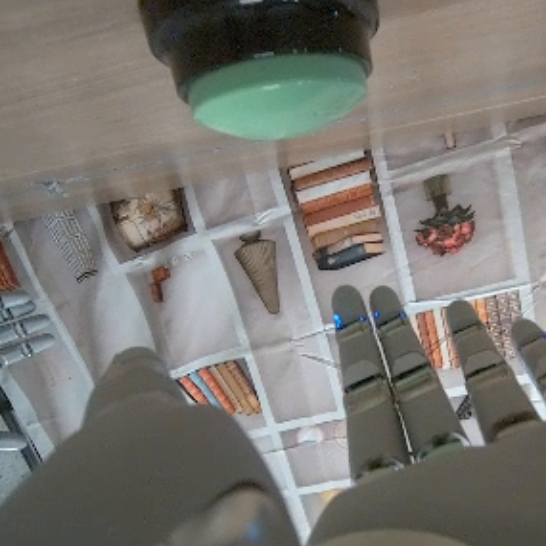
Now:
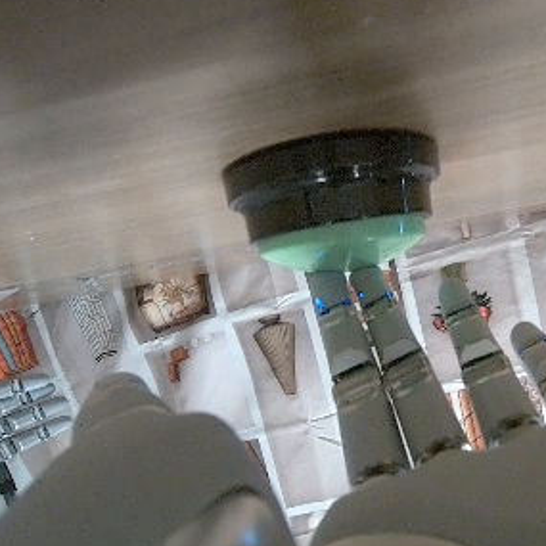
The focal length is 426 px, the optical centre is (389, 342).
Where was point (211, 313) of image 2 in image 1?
[190, 230]
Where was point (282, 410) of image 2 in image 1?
[267, 330]
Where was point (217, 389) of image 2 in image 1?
[201, 309]
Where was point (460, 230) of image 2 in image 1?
[444, 139]
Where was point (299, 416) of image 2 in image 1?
[284, 335]
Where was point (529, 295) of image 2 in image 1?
[514, 210]
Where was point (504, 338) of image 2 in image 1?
[487, 253]
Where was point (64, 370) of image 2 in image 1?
[45, 291]
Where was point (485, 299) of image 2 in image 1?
[469, 214]
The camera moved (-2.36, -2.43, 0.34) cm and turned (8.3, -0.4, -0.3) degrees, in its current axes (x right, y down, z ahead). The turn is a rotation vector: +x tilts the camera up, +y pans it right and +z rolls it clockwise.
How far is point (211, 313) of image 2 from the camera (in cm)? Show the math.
Match in image 1: (190, 230)
Lens distortion: small, but non-square pixels can throw off triangulation
Depth ≈ 75.1 cm
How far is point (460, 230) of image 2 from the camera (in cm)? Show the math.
Match in image 1: (444, 139)
Lens distortion: small, but non-square pixels can throw off triangulation
Depth ≈ 68.2 cm
